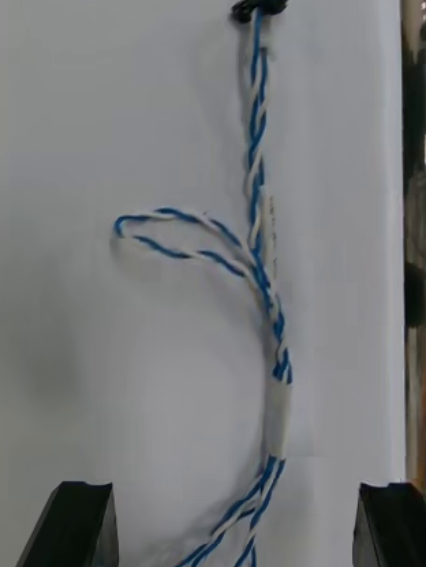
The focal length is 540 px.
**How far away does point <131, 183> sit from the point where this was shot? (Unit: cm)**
About 12 cm from the camera.

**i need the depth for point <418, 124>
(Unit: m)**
Roughly 0.12 m.

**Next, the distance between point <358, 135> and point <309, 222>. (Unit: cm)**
2 cm or so.

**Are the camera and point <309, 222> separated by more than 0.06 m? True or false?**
true

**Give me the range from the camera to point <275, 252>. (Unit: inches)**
That's 5 in.

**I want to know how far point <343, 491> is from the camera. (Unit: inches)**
Maybe 6 in.

